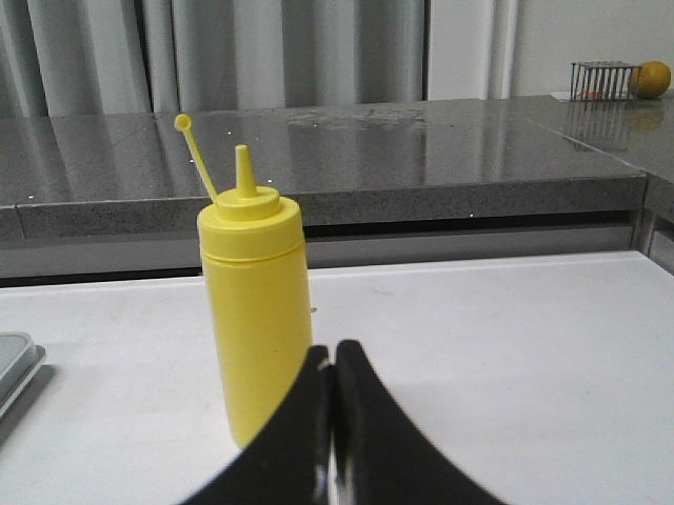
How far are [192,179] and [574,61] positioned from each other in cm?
95.5

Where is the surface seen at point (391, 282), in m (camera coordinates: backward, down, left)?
(-0.565, 0.046, -0.063)

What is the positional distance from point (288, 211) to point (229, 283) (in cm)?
5.3

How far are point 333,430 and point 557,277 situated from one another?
0.529 metres

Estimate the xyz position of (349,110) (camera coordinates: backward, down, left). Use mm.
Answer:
(-1075, -268, -32)

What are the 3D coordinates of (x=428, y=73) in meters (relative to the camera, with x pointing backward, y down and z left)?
(-1.158, -0.372, -0.210)

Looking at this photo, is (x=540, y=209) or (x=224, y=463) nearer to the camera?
(x=224, y=463)

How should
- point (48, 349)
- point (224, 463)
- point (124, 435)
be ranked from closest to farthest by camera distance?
1. point (224, 463)
2. point (124, 435)
3. point (48, 349)

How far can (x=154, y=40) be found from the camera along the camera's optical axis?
109.0 cm

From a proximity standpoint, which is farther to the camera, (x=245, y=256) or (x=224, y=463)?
(x=224, y=463)

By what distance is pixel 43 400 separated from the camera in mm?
410

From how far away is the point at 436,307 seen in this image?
51.2cm

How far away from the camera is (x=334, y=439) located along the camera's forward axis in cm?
9.3

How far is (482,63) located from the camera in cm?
114.0

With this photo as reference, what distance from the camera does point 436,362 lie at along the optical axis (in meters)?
0.433

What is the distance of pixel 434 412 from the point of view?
379mm

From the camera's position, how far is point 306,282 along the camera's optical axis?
12.76 inches

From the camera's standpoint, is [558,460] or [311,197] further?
[311,197]

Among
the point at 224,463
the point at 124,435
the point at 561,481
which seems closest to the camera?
the point at 561,481

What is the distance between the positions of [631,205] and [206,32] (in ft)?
2.973

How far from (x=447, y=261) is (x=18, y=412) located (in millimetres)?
441

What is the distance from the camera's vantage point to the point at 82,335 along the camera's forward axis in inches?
19.58

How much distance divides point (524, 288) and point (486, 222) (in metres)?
0.100
